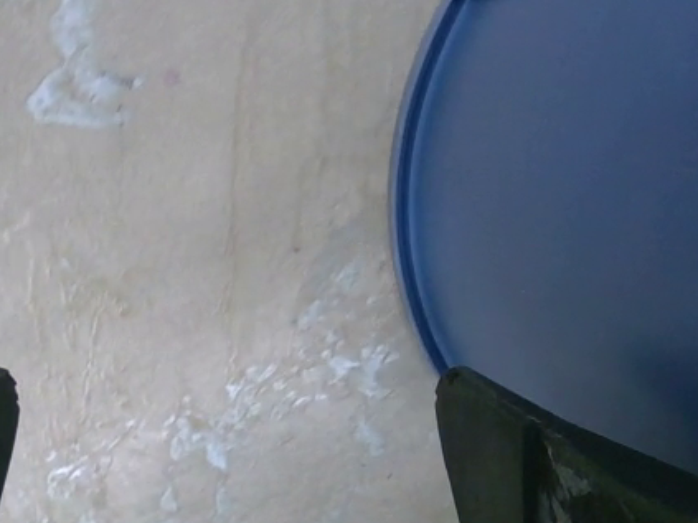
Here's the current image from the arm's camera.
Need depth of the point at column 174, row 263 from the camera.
About 239 mm
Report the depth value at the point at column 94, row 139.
About 227 mm
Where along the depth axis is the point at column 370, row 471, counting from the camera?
About 264 mm
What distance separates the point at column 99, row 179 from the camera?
About 230 mm
